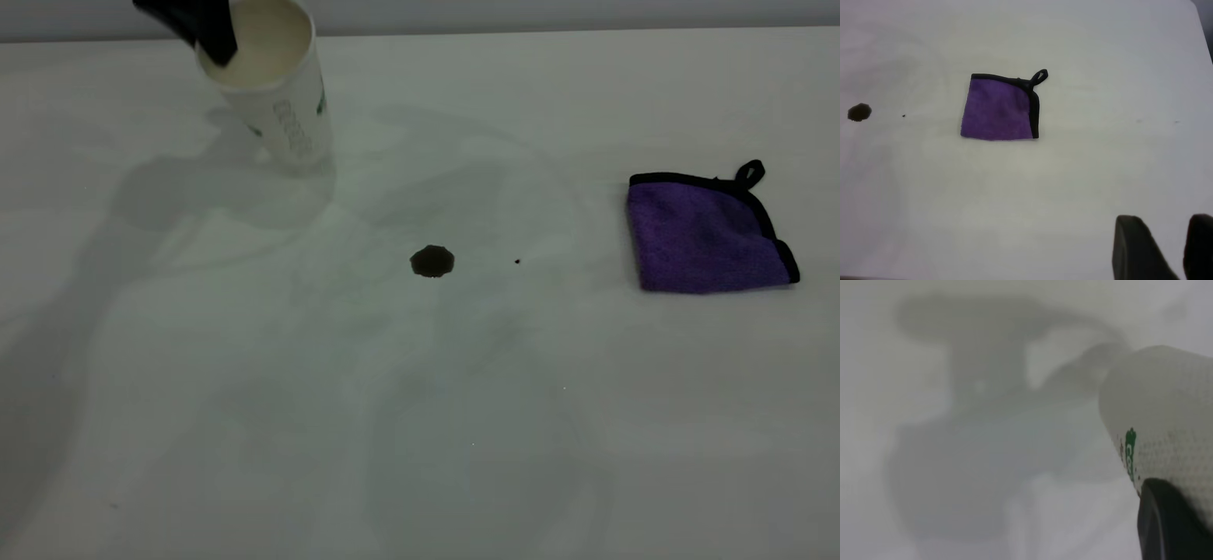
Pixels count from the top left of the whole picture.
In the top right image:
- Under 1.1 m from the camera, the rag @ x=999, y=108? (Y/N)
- Y
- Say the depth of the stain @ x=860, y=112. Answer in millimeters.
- The camera is 561 mm from the stain @ x=860, y=112.
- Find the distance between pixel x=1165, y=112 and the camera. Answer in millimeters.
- Roughly 572 mm from the viewpoint.
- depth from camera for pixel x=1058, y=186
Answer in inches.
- About 19.8 in.
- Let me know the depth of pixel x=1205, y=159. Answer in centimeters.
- It's about 52.9 cm away.
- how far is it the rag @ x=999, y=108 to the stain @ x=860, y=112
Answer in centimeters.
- Straight line: 21.9 cm.
